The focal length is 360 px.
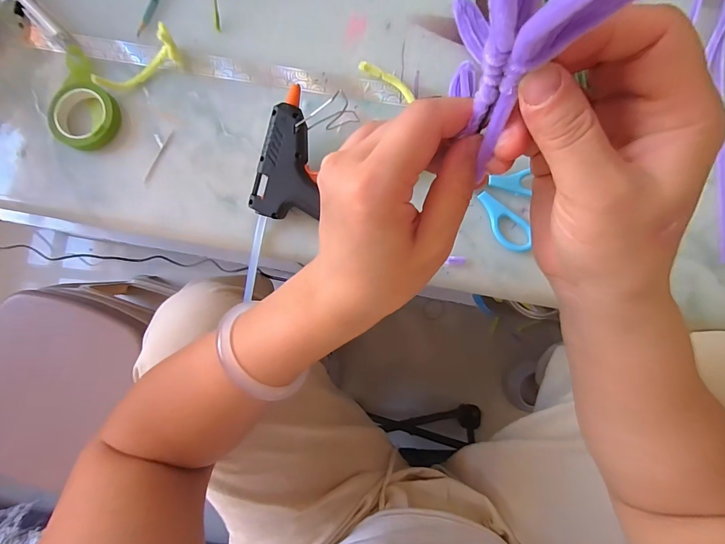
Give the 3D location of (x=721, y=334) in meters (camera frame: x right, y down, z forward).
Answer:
(0.329, 0.057, 0.329)

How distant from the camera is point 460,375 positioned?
753 mm

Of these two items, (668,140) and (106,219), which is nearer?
(668,140)

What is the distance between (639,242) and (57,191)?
1.538 feet

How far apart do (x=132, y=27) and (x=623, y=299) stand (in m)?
0.48

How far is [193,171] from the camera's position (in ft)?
1.14

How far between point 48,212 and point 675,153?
19.44 inches

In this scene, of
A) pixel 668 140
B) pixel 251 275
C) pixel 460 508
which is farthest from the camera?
pixel 460 508

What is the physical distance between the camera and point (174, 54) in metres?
0.34

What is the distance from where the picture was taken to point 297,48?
1.186ft

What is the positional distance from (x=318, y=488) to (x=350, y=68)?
43.3 centimetres

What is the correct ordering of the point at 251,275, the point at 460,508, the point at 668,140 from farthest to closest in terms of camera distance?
the point at 460,508 → the point at 251,275 → the point at 668,140

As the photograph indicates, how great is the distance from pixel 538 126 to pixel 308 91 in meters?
0.27

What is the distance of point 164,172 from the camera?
349 mm

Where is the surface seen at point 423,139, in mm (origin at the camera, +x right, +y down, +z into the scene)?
(25, -54, 145)

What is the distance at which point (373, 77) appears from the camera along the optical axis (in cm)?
34.8

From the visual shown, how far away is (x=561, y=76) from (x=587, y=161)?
3.2 cm

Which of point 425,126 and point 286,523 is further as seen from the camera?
point 286,523

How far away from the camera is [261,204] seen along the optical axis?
1.051 feet

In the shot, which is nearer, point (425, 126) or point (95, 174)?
point (425, 126)

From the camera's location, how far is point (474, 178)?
16.9cm

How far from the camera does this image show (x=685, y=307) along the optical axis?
1.056ft

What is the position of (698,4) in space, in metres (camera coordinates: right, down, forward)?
(0.309, -0.246, 0.330)
